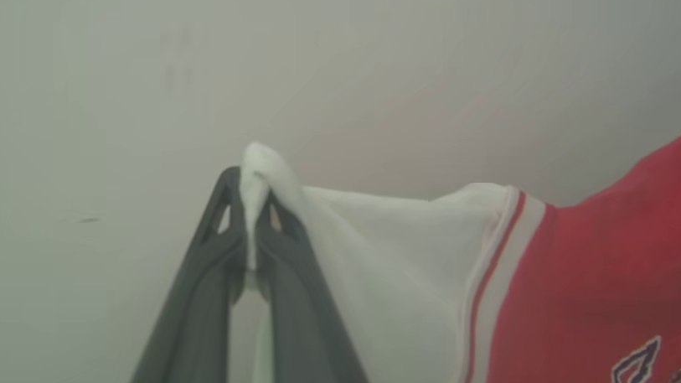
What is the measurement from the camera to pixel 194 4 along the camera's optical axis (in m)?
0.288

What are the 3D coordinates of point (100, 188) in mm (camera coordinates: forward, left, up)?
(316, 200, 1)

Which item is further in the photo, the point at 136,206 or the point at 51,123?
the point at 136,206

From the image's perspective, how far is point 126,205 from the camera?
32.9 centimetres

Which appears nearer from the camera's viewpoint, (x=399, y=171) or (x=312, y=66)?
(x=312, y=66)

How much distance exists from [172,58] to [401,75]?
197mm

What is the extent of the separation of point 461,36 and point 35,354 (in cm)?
49.2

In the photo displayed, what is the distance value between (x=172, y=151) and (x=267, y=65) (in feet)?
0.353

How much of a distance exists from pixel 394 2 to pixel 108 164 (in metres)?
0.275

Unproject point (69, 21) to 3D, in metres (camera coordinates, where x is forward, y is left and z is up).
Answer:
(0.262, 0.199, 0.126)

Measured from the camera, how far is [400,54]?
358mm

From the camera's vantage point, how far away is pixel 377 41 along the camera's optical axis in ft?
1.137

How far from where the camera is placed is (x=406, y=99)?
37.6 centimetres

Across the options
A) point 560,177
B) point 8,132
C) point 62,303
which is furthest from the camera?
point 560,177

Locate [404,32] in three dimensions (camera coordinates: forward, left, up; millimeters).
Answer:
(352, -55, 137)

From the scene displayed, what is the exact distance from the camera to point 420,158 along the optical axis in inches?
15.88

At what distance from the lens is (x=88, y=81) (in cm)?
28.2

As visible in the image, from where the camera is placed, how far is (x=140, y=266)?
1.162 ft

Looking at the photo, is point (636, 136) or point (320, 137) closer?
point (320, 137)

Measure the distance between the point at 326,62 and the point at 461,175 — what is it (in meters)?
0.180

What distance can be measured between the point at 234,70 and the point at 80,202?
17.2cm

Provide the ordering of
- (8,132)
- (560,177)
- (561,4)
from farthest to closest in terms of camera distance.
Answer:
(560,177) > (561,4) > (8,132)

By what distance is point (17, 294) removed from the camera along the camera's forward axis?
32.8cm
